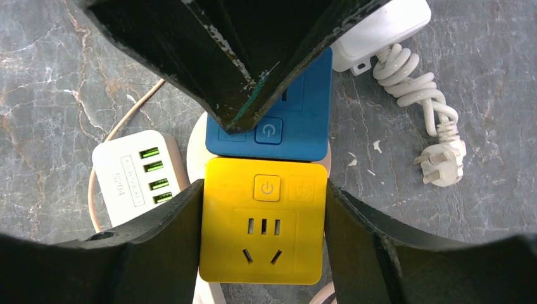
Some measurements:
1. Which edge of the image, left or right, is the white power strip at 140,172 closer to than the gripper is?
Left.
2. Which way, left or right in the camera's view, would the white power strip at 140,172 move if kicked on the side turned away from the blue cube plug at 287,136?
Right.
